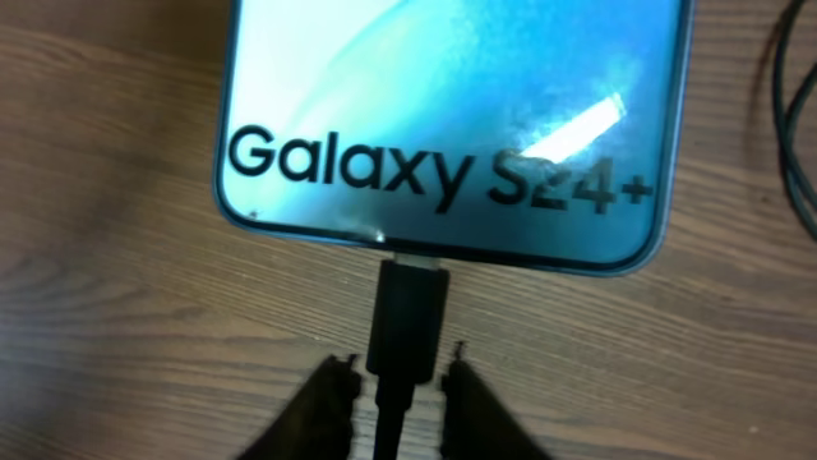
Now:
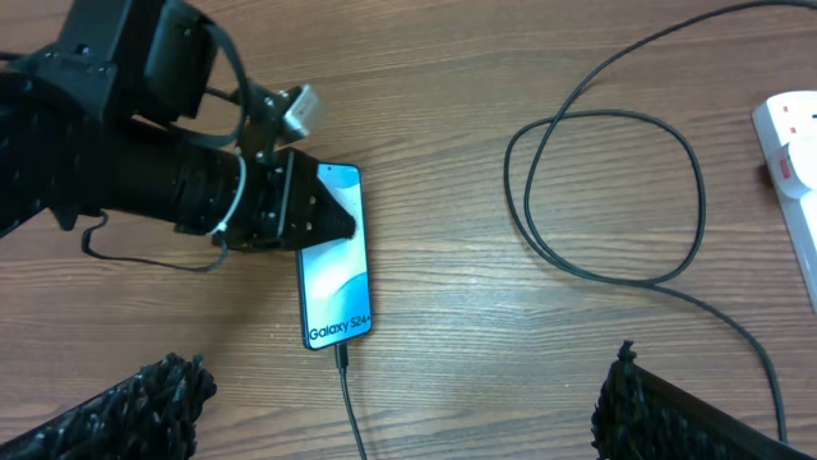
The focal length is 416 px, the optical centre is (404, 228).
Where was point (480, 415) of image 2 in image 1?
[599, 431]
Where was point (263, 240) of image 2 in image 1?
moved
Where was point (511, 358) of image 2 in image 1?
[675, 363]
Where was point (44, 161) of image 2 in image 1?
moved
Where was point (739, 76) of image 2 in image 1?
out of view
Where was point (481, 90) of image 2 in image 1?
out of view
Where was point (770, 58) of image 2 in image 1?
out of view
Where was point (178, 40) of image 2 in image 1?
moved
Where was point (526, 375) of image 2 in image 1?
[692, 395]
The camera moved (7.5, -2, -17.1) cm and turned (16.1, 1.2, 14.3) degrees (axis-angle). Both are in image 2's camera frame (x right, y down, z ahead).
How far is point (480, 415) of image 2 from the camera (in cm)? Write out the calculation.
Same point in image 1: (599, 431)
Lens distortion: small
With the camera's turn undone = (599, 431) rotated by (-16.1, -1.2, -14.3) degrees = (691, 529)
Disparity in x = 691 − 480 = 211 px
Pixels from centre = 691 − 404 = 287 px
Depth = (focal length × move right − pixels from centre × move ahead) / disparity = (416 × 7.5 − 287 × (-17.1)) / 211 = (3120 − (-4907.7)) / 211 = 8027.7 / 211 = 38.0 cm
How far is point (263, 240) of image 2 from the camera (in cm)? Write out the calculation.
Same point in image 1: it moved, so can't triangulate
Depth by eye ≈ 29.0 cm
